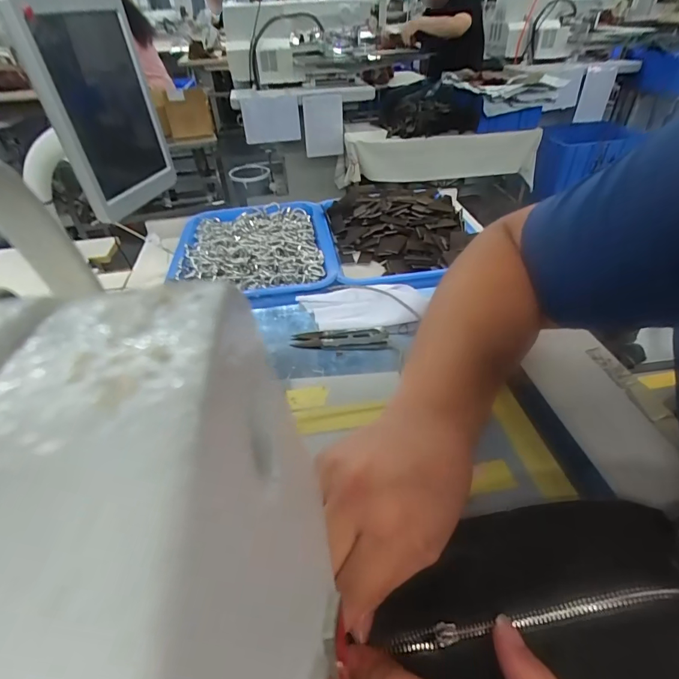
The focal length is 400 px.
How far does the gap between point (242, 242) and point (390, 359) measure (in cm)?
31.3

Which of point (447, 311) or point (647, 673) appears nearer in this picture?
point (647, 673)

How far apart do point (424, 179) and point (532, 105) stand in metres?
0.573

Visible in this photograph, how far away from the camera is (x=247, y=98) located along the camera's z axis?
1.990m

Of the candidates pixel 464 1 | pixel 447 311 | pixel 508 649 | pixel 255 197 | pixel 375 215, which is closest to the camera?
pixel 508 649

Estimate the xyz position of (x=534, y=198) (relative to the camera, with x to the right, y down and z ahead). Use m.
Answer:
(1.135, -0.824, 2.357)

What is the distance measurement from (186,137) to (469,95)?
1.396 m

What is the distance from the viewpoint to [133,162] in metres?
0.557

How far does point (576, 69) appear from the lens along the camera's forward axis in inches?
81.75

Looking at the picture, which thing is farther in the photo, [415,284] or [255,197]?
[255,197]

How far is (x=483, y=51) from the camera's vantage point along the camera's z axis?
227.5cm

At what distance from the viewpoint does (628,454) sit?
338 mm

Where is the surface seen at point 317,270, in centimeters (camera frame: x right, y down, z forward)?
(-2.9, -9.2, 53.9)

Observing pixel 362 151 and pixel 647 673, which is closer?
pixel 647 673

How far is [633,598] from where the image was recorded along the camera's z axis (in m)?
0.215

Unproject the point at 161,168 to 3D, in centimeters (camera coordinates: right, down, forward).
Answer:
(-24.0, -23.0, 54.3)

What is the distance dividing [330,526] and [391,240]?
1.556 ft

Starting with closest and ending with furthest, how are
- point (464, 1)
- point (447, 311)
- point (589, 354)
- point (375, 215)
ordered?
point (447, 311)
point (589, 354)
point (375, 215)
point (464, 1)

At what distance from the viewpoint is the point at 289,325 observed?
1.521ft

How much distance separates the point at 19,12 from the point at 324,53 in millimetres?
2305

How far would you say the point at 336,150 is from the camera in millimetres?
2305

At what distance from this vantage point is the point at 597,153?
2.241m

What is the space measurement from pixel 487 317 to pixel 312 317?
0.201 meters
